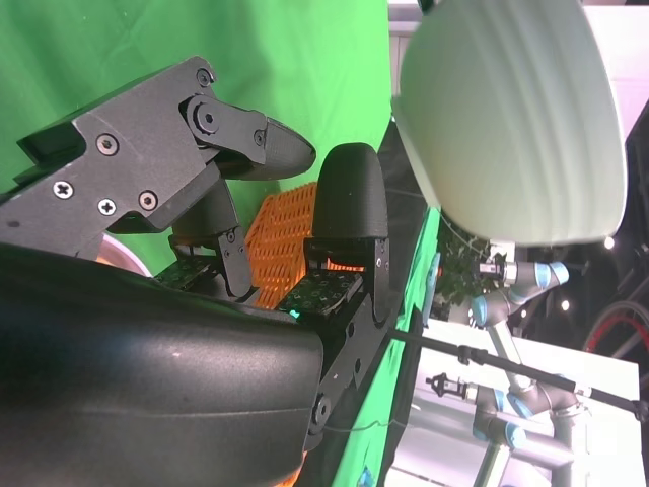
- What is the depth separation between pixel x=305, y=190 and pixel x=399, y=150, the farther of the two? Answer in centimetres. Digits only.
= 86.6
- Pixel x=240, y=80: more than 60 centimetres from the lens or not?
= no
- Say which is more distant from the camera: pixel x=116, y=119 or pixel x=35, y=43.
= pixel x=35, y=43
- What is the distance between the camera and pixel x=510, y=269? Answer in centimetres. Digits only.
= 125.1
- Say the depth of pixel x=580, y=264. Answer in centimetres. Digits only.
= 531.1
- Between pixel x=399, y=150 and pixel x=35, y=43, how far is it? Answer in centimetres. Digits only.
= 116.0
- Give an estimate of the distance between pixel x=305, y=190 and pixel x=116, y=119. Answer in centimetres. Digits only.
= 32.6
